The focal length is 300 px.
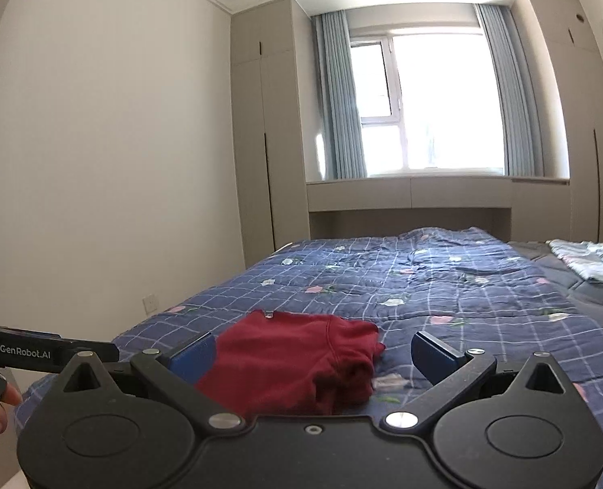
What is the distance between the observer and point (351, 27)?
2.200 metres

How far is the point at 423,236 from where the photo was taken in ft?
4.092

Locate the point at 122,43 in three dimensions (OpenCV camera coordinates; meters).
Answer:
(-0.961, -1.082, 1.125)

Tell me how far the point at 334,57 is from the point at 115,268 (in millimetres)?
2262

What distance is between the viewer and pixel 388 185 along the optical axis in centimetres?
185.3

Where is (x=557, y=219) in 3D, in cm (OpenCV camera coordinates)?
(164.4, -19.2, 143.5)

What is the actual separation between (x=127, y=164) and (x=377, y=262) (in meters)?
1.262

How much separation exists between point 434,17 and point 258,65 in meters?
1.617

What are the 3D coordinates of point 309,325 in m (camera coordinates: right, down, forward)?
(0.012, 0.126, 0.462)

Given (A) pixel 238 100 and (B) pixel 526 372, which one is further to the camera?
(A) pixel 238 100

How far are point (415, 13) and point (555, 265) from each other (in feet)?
8.042

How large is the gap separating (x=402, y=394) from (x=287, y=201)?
1856 mm

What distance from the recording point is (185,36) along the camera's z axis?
1.570 meters

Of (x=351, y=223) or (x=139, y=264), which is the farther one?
(x=351, y=223)

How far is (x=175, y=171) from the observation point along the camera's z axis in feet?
5.362

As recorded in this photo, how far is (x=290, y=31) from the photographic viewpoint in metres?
1.854

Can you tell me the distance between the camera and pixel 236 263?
220.3cm

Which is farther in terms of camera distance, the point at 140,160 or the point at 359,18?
the point at 359,18

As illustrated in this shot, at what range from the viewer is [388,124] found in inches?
90.78

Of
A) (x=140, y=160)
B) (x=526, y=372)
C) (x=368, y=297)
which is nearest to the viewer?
(x=526, y=372)

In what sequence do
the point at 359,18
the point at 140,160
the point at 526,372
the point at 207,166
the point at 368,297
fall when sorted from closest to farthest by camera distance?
1. the point at 526,372
2. the point at 368,297
3. the point at 140,160
4. the point at 207,166
5. the point at 359,18

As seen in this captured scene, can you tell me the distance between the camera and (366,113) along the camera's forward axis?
2.402m

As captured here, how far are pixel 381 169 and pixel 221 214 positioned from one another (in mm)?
1289
